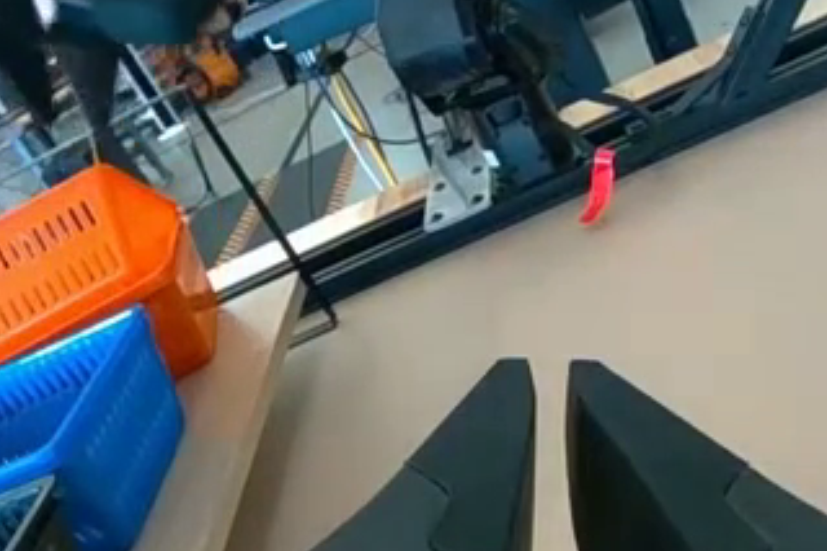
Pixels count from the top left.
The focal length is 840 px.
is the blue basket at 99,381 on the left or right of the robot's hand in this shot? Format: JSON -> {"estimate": "left"}
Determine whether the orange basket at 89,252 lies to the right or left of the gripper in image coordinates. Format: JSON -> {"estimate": "left"}
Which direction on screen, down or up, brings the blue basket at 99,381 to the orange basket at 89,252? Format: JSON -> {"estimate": "up"}
